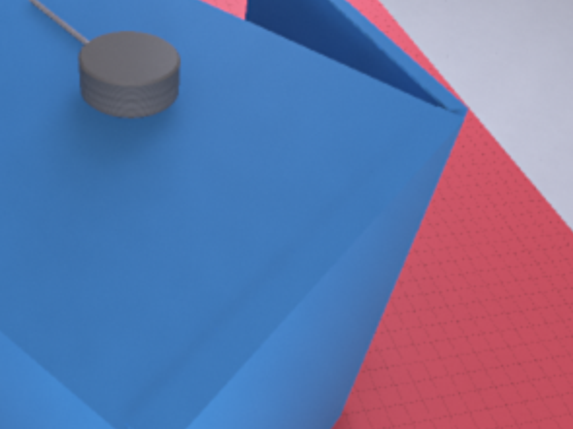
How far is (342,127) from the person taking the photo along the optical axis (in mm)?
353

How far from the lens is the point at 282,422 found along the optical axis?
36.6 cm

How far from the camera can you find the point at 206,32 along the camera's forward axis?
15.90 inches

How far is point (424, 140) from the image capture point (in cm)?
35.4

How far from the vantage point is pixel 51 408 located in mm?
242
